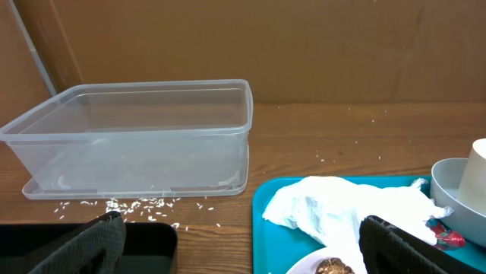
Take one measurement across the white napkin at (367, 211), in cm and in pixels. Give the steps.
Physical size ≈ 20.2 cm
Opposite edges: (264, 211), (451, 211)
Apparent size = 451 - 264 = 187 px
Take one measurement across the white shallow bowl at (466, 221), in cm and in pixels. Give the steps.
Physical size ≈ 9.8 cm
Opposite edges: (443, 159), (468, 240)
Apparent size = sqrt((468 - 443)^2 + (240 - 159)^2) = 85 px
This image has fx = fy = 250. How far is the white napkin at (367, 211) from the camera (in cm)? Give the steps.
Distance = focal length * physical size / apparent size = 250 * 20.2 / 187 = 27.0 cm
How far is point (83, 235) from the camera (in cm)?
7.2
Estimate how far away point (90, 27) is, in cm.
54.8
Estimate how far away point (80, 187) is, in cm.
33.8
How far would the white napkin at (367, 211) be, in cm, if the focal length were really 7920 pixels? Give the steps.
Distance = focal length * physical size / apparent size = 7920 * 20.2 / 187 = 855.5 cm
